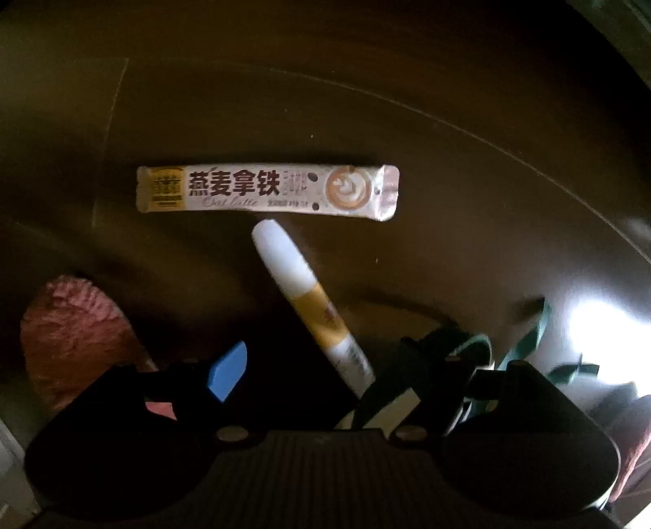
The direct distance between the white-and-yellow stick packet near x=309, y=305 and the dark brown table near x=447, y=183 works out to ten centimetres.
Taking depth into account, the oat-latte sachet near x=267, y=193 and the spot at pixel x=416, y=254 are eight centimetres apart.
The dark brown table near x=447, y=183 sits fourteen centimetres from the camera.
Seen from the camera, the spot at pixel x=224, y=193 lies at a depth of fourteen centimetres.
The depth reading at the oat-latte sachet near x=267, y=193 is fourteen centimetres.
